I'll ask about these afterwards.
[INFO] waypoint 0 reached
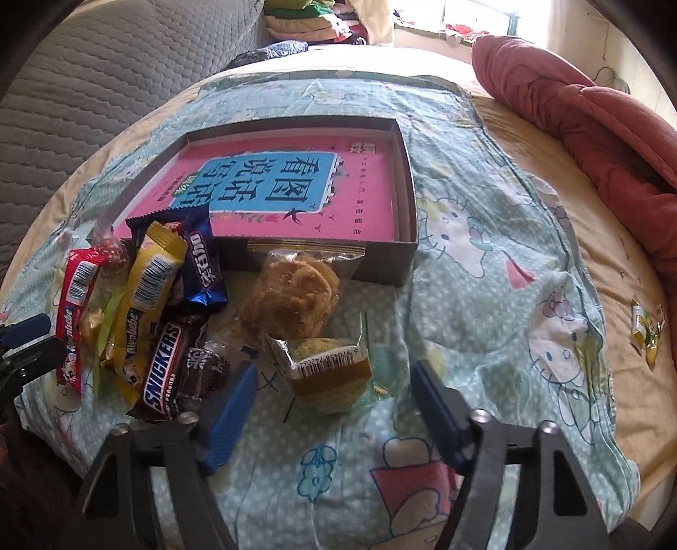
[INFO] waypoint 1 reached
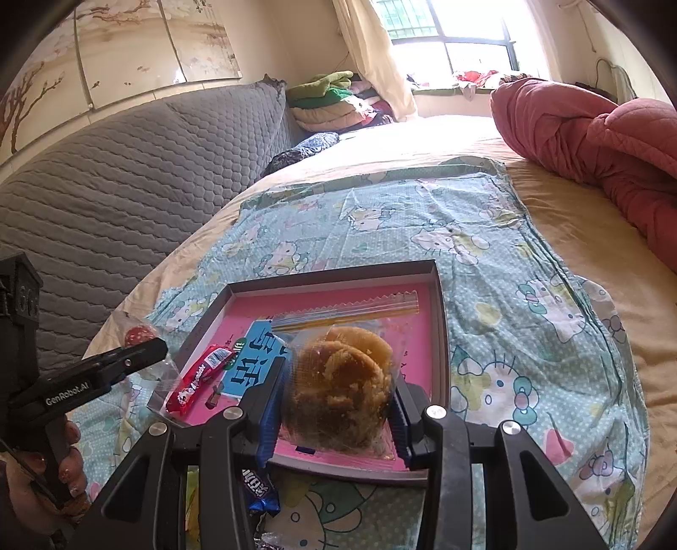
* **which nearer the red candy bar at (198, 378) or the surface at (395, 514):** The surface at (395, 514).
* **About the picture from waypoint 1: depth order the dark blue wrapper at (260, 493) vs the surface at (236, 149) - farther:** The surface at (236, 149).
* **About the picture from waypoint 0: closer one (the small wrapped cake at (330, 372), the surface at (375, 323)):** The small wrapped cake at (330, 372).
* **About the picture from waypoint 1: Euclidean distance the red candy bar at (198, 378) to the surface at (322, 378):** 22.0 centimeters.
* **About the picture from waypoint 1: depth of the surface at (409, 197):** 48.3 centimeters.
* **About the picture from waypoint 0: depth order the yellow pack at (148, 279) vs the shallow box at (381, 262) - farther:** The shallow box.
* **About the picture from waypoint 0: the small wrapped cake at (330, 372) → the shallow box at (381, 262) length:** 7.7 centimeters.
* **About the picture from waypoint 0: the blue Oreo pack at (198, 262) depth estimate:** 13.5 centimeters.
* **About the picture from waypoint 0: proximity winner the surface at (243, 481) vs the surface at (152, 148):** The surface at (243, 481).
